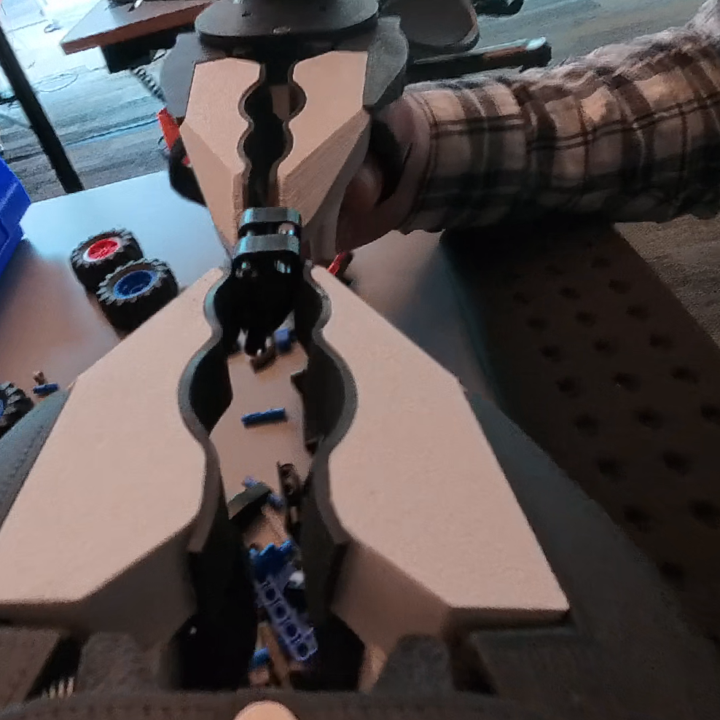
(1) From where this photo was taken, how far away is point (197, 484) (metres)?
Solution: 0.076 m
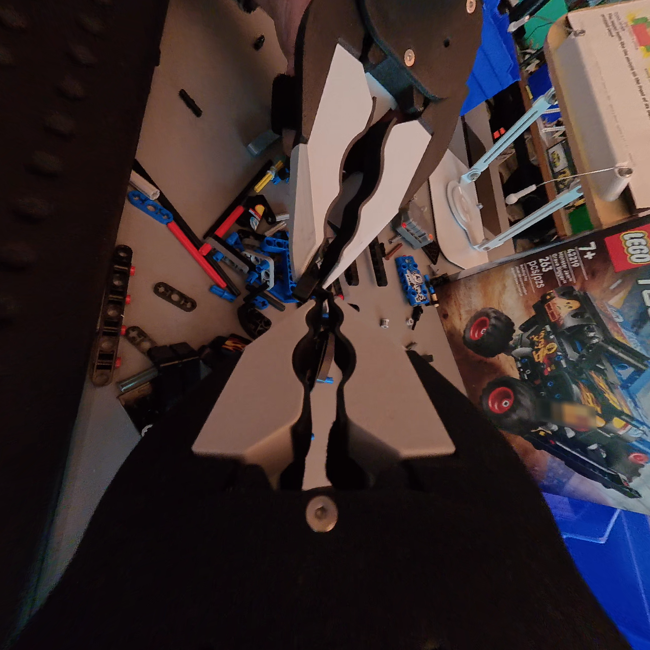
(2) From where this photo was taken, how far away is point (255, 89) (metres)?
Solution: 0.229 m
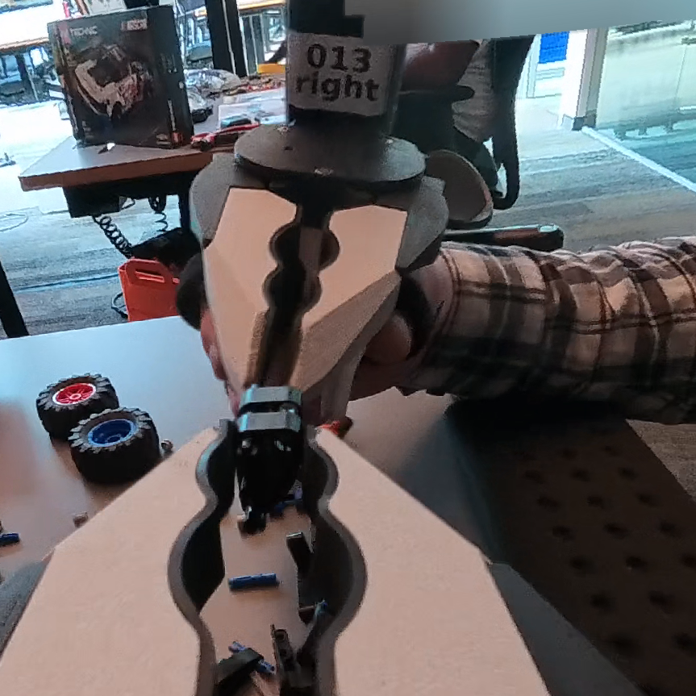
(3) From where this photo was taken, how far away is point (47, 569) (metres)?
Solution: 0.083 m
